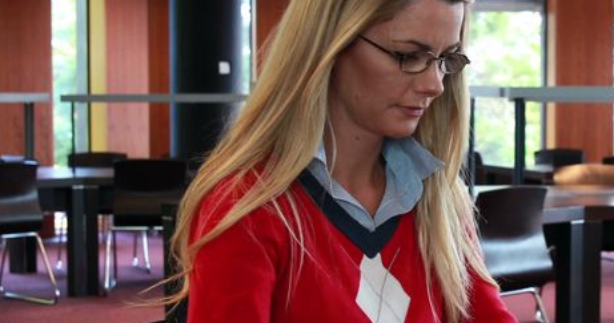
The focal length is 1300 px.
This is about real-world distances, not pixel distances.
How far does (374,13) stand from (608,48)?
1230 cm

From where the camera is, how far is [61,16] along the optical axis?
11.9 m

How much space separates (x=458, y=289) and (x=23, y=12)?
9.93 meters

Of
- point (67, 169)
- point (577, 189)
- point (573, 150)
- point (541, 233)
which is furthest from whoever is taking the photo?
point (573, 150)

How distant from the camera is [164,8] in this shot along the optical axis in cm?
1222

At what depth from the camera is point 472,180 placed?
329 cm

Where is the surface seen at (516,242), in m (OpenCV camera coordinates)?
(0.75, 0.29, 4.63)

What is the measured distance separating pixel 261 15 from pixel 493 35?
2.59m

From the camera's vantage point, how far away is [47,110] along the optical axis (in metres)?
11.5

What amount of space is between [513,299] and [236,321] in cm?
595

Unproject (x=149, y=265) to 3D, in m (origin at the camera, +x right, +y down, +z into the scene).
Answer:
(-1.07, 0.71, 8.91)

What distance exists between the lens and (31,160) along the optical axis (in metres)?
7.65

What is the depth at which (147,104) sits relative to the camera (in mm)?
12454

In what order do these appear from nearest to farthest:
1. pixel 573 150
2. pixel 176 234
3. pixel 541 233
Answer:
pixel 176 234, pixel 541 233, pixel 573 150

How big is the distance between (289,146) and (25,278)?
7.03m

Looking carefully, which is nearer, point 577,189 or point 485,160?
point 577,189

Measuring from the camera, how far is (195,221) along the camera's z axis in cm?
156

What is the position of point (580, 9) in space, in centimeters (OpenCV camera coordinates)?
(280, -156, 1327)

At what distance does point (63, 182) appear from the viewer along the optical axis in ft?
23.6

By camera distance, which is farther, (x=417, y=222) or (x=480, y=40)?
(x=480, y=40)

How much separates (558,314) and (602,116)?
8.67 m

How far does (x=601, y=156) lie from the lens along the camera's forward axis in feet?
44.1

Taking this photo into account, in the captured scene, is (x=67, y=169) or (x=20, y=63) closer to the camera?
(x=67, y=169)
